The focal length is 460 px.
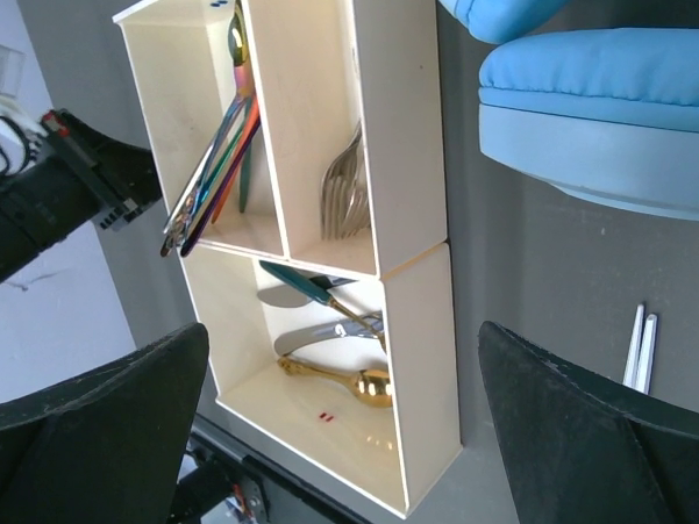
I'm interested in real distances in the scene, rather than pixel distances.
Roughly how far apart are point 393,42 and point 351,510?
475 mm

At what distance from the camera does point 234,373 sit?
17.44 inches

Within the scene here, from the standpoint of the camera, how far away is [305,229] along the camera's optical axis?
0.950 feet

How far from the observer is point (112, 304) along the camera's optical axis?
84.4 centimetres

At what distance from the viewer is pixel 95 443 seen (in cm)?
8.3

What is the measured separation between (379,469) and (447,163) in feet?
0.71

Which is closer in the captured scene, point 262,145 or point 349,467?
point 349,467

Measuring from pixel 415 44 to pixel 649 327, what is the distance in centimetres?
18.4

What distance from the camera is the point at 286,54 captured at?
0.858 feet

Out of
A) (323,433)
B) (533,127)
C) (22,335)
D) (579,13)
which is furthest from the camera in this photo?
(22,335)

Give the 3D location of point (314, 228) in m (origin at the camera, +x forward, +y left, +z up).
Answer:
(0.295, 0.022, 0.022)

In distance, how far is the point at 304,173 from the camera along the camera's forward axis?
28.3 cm

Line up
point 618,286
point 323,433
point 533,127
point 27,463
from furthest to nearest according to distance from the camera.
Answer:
1. point 323,433
2. point 618,286
3. point 533,127
4. point 27,463

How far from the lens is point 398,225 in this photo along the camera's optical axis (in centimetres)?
24.3

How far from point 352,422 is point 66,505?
31.5 centimetres

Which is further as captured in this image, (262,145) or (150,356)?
(262,145)

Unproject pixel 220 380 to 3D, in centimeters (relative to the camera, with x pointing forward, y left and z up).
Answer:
(43.2, 12.3, -11.3)

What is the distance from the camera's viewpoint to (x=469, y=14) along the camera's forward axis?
165 mm

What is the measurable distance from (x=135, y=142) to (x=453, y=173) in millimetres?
417

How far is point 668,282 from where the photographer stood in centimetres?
21.2

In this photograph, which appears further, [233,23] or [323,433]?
[323,433]

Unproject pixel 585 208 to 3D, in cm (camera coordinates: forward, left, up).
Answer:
(22.7, -11.8, 2.7)

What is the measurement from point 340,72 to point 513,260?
160 millimetres
